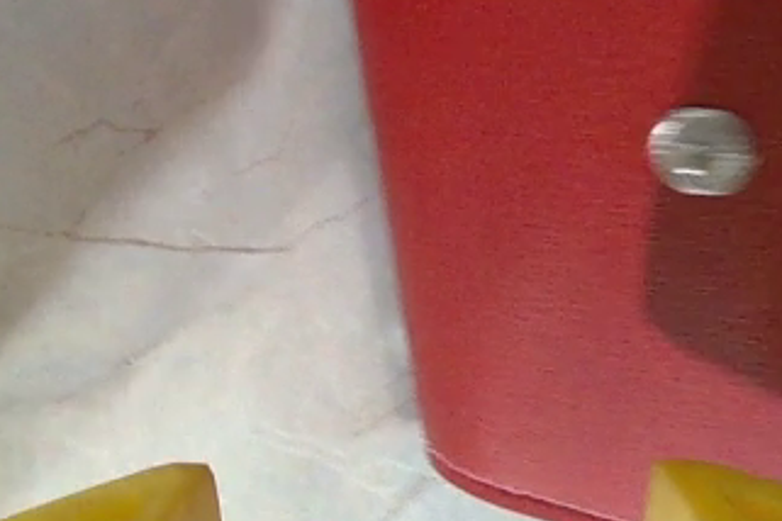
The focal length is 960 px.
Q1. How far are the tips of the gripper jaws from the metal snap?
(A) 0.043 m
(B) 0.070 m
A1. A

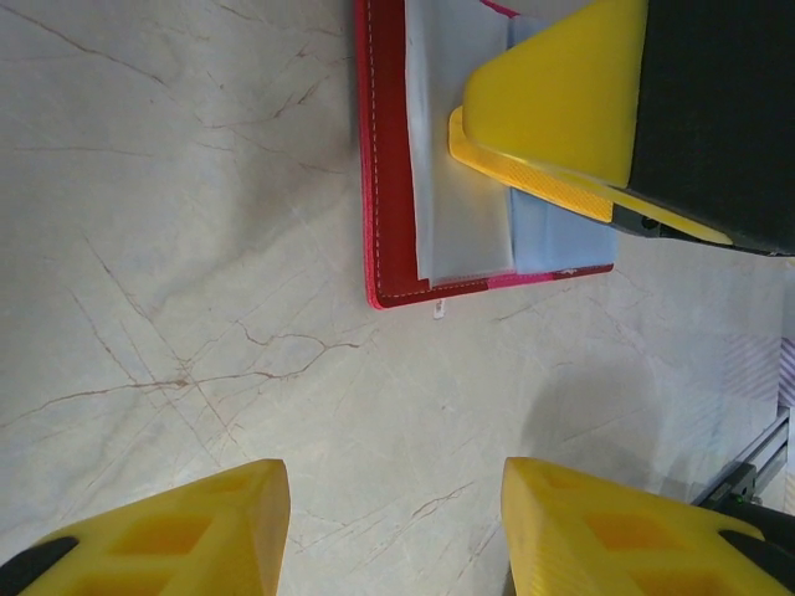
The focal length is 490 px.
Q2. How far are the tips of the gripper jaws from the blue card @ (565, 236)?
(A) 0.145 m
(B) 0.086 m
(C) 0.051 m
(D) 0.030 m
A2. A

